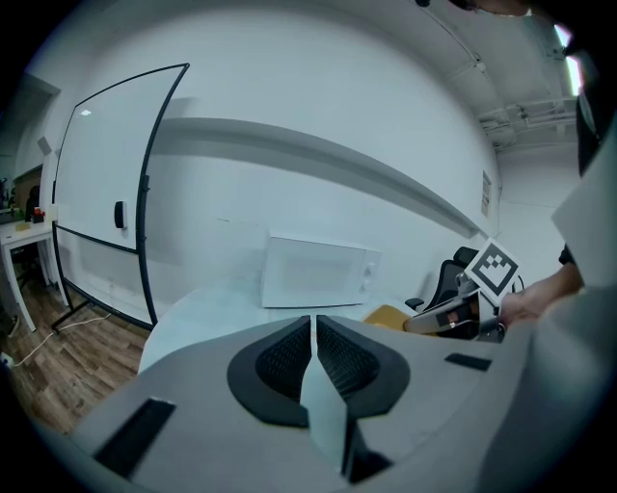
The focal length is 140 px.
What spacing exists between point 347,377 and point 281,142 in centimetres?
95.1

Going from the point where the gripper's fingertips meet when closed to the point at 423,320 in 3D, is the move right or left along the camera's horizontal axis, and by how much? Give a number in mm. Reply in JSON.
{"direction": "right", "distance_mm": 158}

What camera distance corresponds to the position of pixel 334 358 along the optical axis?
0.253 ft

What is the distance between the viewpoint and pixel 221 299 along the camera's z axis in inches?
17.59

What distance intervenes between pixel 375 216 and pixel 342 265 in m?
0.613

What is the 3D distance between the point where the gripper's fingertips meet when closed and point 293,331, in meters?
0.036

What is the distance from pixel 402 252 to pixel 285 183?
1024 millimetres

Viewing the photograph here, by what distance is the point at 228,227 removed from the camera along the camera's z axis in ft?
2.483

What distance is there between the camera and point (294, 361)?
75 millimetres

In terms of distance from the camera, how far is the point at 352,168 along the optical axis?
0.843m

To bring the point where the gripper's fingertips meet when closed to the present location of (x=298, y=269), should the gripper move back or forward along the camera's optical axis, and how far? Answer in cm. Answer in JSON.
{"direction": "forward", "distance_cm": 35.3}

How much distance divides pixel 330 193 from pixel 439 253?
4.338ft

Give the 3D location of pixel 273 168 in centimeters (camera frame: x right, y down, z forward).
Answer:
(-20.5, -43.5, 74.5)

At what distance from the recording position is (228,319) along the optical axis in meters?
0.372

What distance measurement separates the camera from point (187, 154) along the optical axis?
0.609 metres

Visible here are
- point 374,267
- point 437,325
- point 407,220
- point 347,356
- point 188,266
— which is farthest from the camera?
point 407,220

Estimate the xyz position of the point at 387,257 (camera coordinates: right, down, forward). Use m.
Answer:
(0.592, 0.093, 1.041)

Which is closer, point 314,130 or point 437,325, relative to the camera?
point 437,325

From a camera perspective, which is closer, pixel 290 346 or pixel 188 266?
pixel 290 346

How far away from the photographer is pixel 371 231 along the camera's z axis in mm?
963

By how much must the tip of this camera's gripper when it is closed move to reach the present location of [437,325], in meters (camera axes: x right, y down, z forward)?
(0.169, 0.059, 0.039)

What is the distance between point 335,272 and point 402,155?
0.840m

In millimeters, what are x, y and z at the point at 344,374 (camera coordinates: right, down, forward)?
(19, 73, 65)

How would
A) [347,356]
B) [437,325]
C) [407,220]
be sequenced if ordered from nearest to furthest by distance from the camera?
[347,356] → [437,325] → [407,220]

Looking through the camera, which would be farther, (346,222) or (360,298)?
(346,222)

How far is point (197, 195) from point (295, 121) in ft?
2.156

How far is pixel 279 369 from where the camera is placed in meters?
0.062
